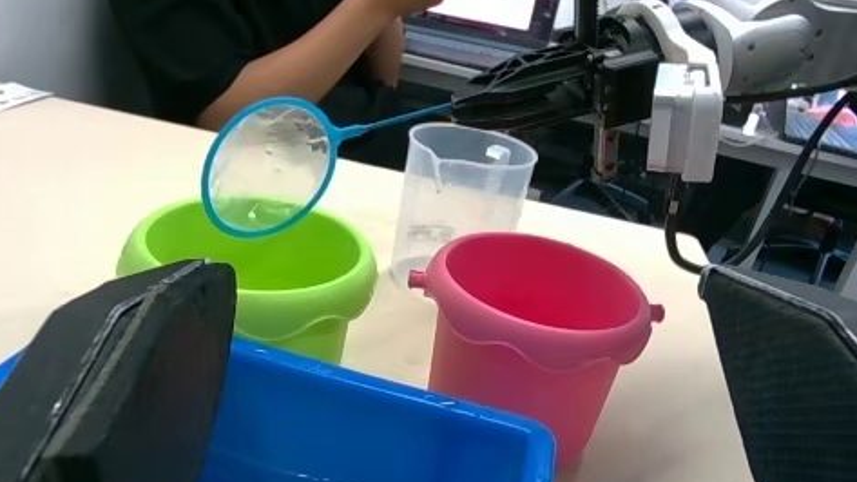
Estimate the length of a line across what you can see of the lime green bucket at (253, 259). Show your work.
Physical size ≈ 10.8 cm
Opposite edges: (158, 212), (359, 312)
Apparent size = √((359 - 158)² + (312 - 212)²) = 225 px
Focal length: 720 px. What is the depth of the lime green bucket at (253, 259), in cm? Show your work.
Depth = focal length · physical size / apparent size = 720 · 10.8 / 225 = 34.6 cm
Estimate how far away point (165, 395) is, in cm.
7.1
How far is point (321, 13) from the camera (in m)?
1.011
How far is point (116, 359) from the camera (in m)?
0.065
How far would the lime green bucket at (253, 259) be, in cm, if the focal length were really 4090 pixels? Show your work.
Depth = focal length · physical size / apparent size = 4090 · 10.8 / 225 = 196.3 cm
